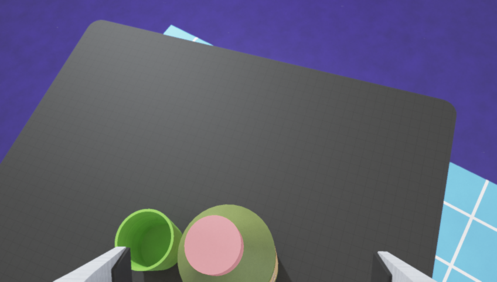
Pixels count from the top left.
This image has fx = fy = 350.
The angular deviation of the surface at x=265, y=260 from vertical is 32°.
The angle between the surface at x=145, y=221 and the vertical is 4°.
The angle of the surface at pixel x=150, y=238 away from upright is 90°.
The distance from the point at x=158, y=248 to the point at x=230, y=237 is 0.17 m.
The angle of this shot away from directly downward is 24°.
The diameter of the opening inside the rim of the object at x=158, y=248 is 0.05 m.
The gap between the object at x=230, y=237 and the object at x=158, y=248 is 0.02 m.
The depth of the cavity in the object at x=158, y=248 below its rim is 0.04 m.
